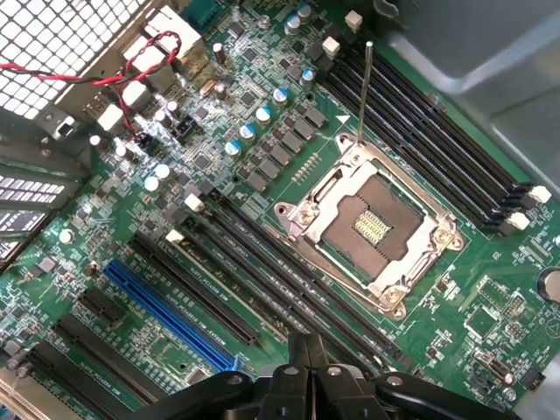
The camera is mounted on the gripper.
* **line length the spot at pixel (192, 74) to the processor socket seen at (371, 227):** 14.0 cm.
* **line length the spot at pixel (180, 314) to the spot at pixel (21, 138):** 12.0 cm.
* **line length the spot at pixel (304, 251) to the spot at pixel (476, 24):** 14.4 cm.
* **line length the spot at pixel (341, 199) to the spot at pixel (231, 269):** 7.7 cm.
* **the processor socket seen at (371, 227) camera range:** 20.9 cm.
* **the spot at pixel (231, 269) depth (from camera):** 20.3 cm.
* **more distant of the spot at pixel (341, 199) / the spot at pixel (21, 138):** The spot at pixel (341, 199).
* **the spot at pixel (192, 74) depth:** 20.1 cm.
